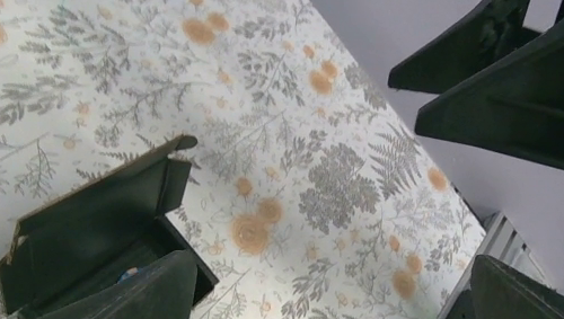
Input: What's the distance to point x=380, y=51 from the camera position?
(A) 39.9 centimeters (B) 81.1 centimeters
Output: (B)
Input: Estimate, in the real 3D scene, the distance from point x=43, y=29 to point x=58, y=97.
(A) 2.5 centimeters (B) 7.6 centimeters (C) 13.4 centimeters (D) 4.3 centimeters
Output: (B)
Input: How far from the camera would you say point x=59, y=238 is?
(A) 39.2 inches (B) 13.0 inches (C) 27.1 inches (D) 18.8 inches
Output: (B)
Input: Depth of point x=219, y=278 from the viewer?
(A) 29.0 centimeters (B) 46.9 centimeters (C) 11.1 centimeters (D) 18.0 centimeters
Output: (B)
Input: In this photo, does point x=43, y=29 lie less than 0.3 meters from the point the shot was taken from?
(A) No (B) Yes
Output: (A)
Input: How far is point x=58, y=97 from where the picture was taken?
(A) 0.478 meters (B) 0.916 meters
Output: (A)
